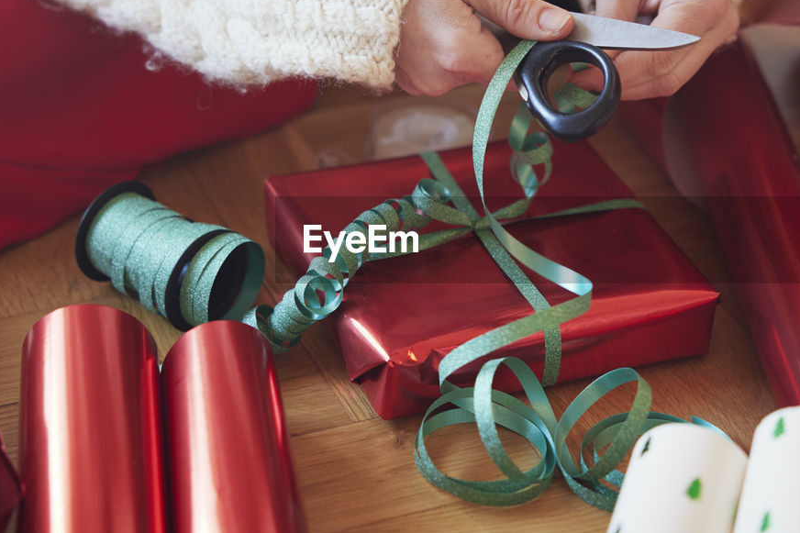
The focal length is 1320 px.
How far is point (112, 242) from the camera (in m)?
0.698
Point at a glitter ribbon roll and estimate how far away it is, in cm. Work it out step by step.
Location: (167, 258)
Edge pixels: (81, 220), (254, 298)
Apparent span = √((254 − 81)² + (298 − 220)²) = 190 px
Actual span ≈ 10.0 cm
Depth = focal length × actual span / apparent span = 1320 × 10.0 / 190 = 69.5 cm
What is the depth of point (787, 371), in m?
0.660
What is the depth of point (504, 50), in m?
0.658
